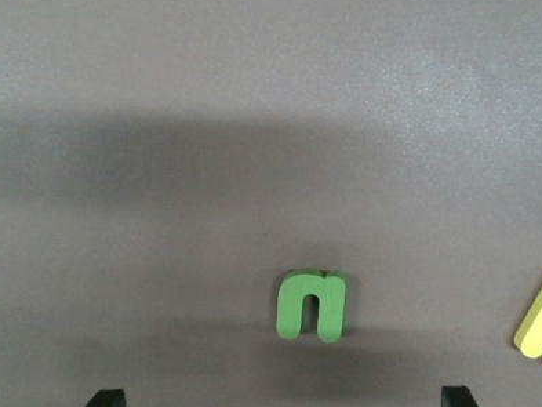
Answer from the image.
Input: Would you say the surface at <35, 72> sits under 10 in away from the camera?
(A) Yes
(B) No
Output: A
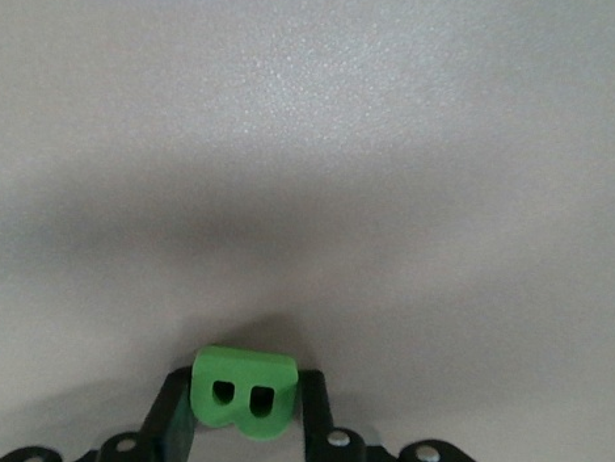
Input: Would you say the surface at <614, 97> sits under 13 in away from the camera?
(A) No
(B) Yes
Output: B
